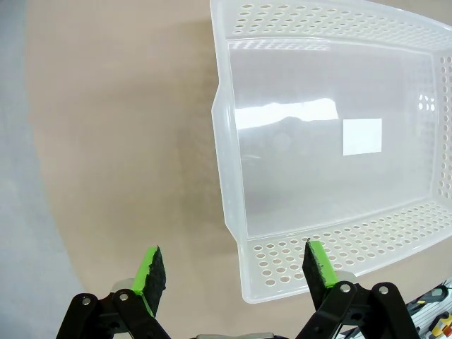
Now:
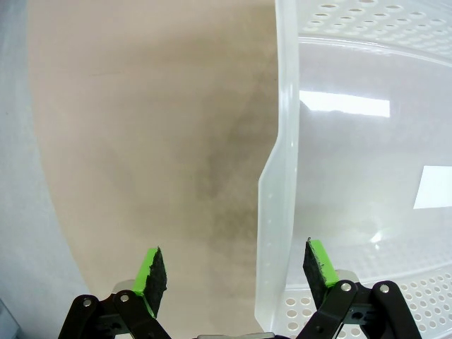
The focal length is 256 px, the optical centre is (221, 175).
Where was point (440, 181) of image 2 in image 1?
[361, 131]
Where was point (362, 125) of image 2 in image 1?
[283, 94]
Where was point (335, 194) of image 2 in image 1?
[273, 149]
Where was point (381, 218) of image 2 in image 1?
[316, 166]
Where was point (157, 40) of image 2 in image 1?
[130, 51]
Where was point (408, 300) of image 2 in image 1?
[361, 232]
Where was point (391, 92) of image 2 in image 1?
[302, 68]
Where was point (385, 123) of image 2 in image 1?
[302, 91]
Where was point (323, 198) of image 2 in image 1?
[265, 154]
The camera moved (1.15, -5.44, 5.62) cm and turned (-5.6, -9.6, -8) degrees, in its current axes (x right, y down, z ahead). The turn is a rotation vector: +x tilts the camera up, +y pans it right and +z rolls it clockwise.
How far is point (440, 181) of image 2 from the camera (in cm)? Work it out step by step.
Match in image 1: (361, 131)
Lens distortion: too large to triangulate
Depth ≈ 17.2 cm
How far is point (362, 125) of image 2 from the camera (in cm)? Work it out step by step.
Match in image 1: (283, 94)
Lens distortion: too large to triangulate
Depth ≈ 16.2 cm
